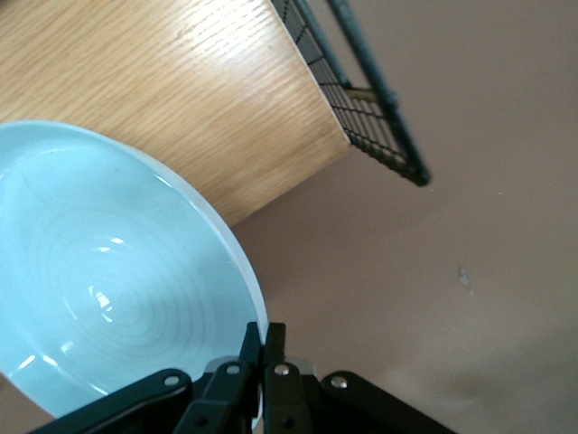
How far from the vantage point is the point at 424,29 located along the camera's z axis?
31.6 cm

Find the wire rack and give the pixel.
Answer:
(361,100)

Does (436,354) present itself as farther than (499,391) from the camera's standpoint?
No

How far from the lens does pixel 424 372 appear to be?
18.29 inches

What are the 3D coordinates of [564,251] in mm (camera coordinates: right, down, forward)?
(325, 40, 411)

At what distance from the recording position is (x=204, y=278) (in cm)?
16.3

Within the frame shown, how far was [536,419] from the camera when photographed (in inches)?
20.11

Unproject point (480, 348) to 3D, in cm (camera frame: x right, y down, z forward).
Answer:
(25.0, 17.1, 45.6)

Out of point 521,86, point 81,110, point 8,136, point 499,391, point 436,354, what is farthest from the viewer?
point 499,391

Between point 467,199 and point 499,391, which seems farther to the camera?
point 499,391

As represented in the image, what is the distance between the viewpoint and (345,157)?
1.161 feet

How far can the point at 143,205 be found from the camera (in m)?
0.156

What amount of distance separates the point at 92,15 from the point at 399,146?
0.167 meters

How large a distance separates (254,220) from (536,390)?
0.471 meters

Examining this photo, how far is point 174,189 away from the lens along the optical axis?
5.73 inches

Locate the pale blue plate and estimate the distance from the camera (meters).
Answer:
[109, 281], 0.183 meters

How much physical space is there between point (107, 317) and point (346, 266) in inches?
10.35

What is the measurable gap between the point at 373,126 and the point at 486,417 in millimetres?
461

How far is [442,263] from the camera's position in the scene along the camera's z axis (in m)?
0.406

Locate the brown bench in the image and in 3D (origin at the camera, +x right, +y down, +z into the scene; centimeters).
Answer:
(470, 227), at (20.1, 1.0, 39.1)
